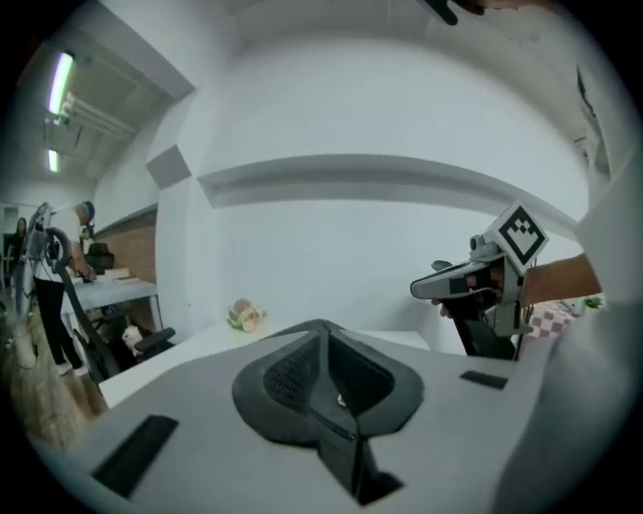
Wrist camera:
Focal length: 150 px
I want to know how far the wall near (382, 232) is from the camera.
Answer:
28.0 inches
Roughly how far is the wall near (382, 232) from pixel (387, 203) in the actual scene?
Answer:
6.0 inches
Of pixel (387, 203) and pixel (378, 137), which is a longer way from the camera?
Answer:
Pixel (387, 203)
